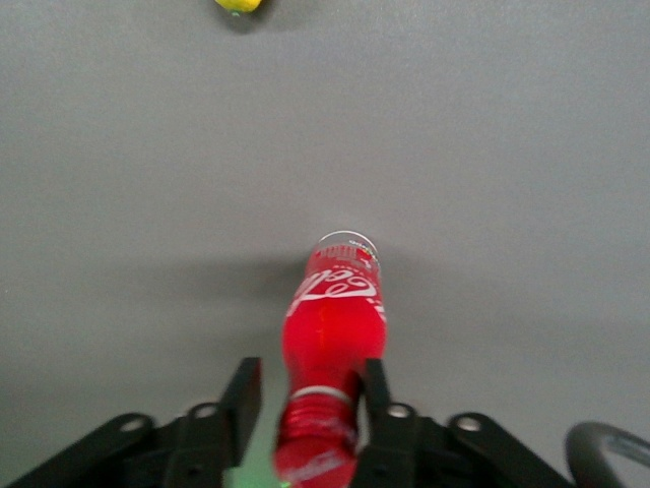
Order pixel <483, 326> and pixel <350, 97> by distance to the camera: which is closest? pixel <350, 97>
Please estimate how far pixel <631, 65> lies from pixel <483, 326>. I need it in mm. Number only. 207
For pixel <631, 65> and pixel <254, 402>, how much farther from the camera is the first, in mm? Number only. 117
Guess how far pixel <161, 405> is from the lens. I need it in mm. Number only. 342
